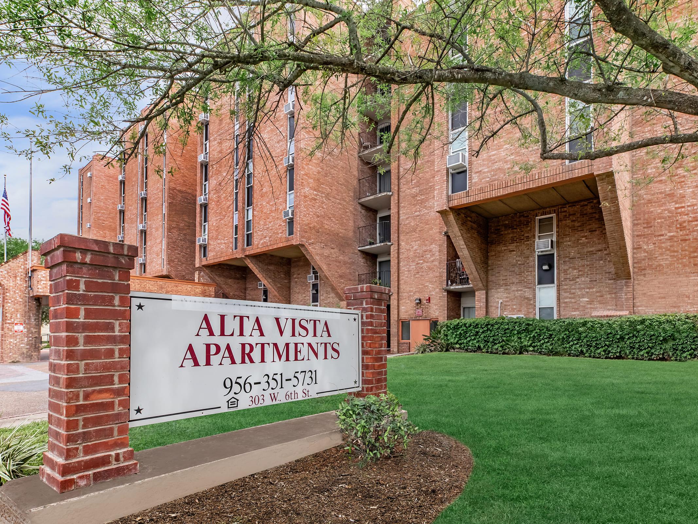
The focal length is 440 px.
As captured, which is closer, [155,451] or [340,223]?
[155,451]

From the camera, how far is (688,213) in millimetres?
13837

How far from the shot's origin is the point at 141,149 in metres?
7.67

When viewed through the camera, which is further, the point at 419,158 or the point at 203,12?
the point at 419,158

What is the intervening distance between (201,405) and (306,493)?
1.09 m

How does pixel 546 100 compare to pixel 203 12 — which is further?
pixel 546 100

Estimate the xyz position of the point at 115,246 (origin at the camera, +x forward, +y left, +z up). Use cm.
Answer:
(307, 160, 11)

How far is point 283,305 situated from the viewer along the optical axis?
434 cm

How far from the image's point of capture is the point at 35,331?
21.7 m

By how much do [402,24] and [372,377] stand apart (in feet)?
15.4

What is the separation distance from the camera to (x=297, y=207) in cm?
2087

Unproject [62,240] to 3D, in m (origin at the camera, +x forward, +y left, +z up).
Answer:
(2.84, 1.81, 0.14)

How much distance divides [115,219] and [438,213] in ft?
104

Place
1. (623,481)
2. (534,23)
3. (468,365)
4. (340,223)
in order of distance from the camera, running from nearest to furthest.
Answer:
1. (623,481)
2. (534,23)
3. (468,365)
4. (340,223)

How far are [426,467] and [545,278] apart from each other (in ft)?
47.5

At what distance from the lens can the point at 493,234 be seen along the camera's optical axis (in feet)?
60.3

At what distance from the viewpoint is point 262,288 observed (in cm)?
2748

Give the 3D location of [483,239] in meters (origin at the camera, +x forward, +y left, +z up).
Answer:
(18.20, -5.68, 0.96)

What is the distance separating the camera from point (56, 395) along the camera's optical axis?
9.52 ft

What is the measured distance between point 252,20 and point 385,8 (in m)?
1.89

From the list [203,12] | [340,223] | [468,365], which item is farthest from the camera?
[340,223]

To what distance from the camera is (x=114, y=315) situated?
304 cm

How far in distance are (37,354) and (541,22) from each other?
2557 cm
